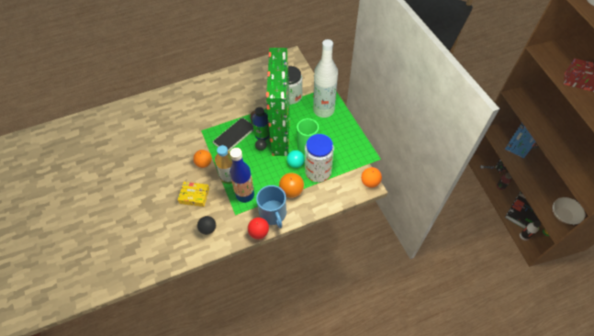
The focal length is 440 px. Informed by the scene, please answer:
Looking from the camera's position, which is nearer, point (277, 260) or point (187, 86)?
point (187, 86)

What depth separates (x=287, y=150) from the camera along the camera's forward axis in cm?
143.9

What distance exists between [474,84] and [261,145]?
67.1 cm

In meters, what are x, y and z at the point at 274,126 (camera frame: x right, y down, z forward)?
(-0.067, -0.126, 1.335)

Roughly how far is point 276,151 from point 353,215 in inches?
37.03

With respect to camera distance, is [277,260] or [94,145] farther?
[277,260]

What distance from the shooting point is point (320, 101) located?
149.1 cm

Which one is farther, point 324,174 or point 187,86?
point 187,86

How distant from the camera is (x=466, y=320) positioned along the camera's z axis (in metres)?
1.97

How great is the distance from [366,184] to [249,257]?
0.97m

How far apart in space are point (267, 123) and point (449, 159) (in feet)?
2.06

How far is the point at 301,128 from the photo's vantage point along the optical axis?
144.8 centimetres

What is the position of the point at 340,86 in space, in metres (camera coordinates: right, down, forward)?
(0.268, -0.505, 2.749)

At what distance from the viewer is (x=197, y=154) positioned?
4.636 ft

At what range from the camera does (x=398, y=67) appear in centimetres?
161.2

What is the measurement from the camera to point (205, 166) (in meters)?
1.43

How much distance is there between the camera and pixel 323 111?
1.53 meters
